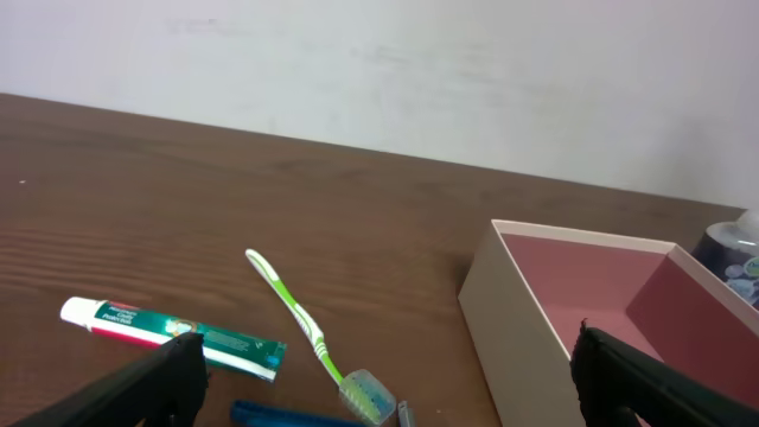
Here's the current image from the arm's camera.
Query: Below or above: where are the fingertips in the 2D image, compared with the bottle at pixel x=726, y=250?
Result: The fingertips appear below the bottle at pixel x=726, y=250 in the 2D image.
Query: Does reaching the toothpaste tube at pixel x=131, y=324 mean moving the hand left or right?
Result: From what I can see, left.
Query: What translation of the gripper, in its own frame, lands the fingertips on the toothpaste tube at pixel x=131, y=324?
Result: Move the gripper 16.5 centimetres left, 10.3 centimetres down and 12.3 centimetres forward.
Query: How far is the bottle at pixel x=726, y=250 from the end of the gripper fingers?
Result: Estimated at 43.8 centimetres.
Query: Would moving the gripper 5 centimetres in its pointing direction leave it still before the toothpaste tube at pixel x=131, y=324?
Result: Yes.
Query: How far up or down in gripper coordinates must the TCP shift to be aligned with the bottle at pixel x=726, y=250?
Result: The up/down move of the end effector in its own frame that lines it up with the bottle at pixel x=726, y=250 is 12.4 centimetres down.
